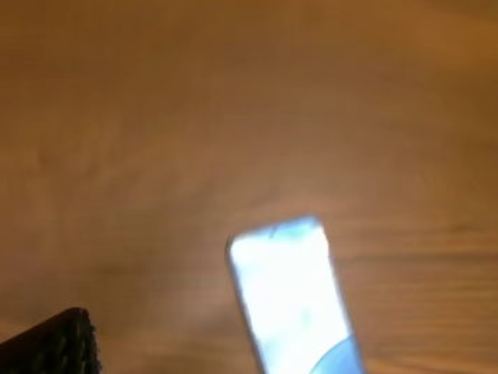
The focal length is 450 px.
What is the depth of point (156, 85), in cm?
37.9
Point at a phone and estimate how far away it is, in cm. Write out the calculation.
Location: (280, 257)
Edges: (252, 339), (346, 311)
Span in pixels = √((346 - 252)² + (339 - 311)²) = 98 px
Real span ≈ 7.6 cm
Depth = focal length · real span / span in pixels = 450 · 7.6 / 98 = 34.9 cm
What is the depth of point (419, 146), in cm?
43.2
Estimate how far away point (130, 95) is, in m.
0.371
